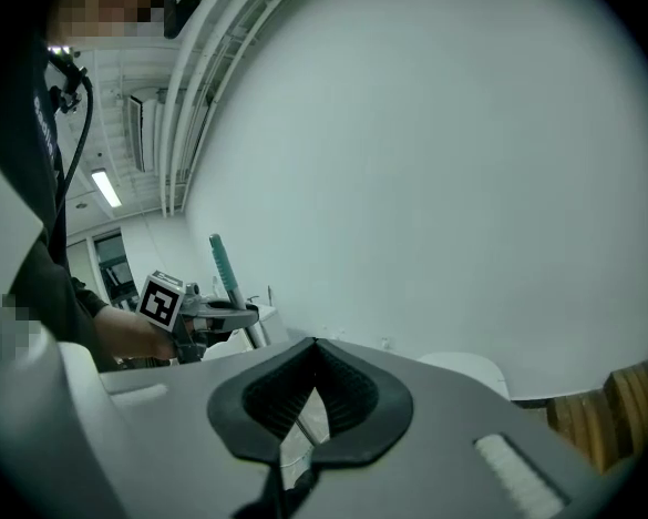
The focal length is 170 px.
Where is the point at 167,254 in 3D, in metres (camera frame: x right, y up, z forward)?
(-3.105, 0.080, 2.586)

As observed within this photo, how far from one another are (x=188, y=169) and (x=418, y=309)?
9.636 feet

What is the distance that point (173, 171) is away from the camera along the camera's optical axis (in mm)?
1507

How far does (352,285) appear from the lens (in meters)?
0.807

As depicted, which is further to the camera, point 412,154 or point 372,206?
point 372,206

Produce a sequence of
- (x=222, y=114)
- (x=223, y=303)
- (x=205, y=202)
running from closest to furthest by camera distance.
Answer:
(x=223, y=303) < (x=222, y=114) < (x=205, y=202)

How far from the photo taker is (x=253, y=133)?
2.949 feet

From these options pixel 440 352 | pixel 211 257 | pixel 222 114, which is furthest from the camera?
pixel 211 257

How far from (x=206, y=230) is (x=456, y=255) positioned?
2557 mm

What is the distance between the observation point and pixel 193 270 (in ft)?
9.388

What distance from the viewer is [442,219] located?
1.620ft

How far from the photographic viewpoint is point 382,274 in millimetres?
696

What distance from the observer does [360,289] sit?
31.08 inches

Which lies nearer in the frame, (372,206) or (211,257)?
(372,206)

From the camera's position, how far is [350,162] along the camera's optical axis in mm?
623

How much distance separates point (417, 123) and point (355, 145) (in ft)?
0.816

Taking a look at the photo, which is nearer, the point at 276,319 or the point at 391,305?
the point at 391,305

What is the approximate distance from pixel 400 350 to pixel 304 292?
646 mm

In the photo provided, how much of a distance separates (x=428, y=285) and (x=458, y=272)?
0.122 meters

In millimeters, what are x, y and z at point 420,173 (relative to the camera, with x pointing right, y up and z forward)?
(330, 290, 489)

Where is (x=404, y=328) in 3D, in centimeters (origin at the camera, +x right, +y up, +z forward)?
(37.0, -31.7, 69.8)

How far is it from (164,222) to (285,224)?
3.458 meters

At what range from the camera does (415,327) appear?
2.179ft
